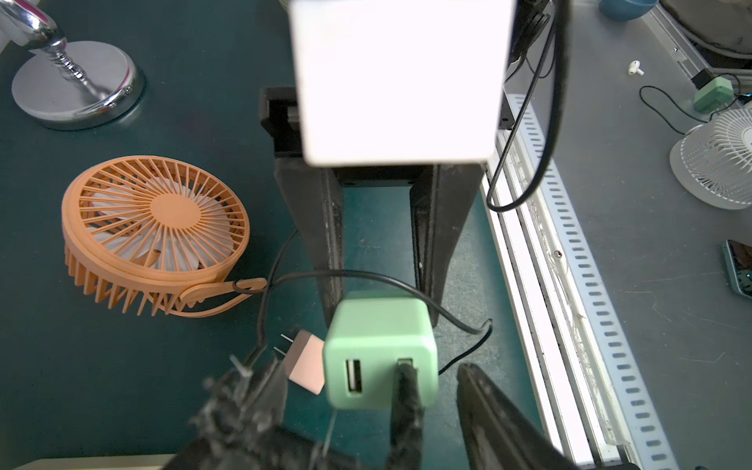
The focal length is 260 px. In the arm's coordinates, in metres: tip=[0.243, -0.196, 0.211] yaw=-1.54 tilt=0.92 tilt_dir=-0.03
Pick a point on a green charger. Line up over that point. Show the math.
Green charger: pixel (381, 349)
Going straight down, the gripper lands at: (372, 377)
Error right in the image ≈ 0.002 m
Error up in the image ≈ 0.009 m
Image right, in the arm's axes = (cos(yaw), sin(yaw)) = (cos(-1.54), sin(-1.54)) = (0.031, -1.000)
Image up, in the arm's axes = (-sin(yaw), cos(yaw)) = (1.000, 0.031)
Move = error right × image right + error up × image up = 0.002 × (0.031, -1.000) + 0.009 × (1.000, 0.031) = (0.009, -0.002) m
Goal = tip + move = (0.243, -0.196) + (0.009, -0.002) = (0.252, -0.198) m
Distance to move = √(0.009² + (-0.002)²) = 0.009 m
Lined up to begin with (within 0.02 m)? 0.009 < 0.02, so yes
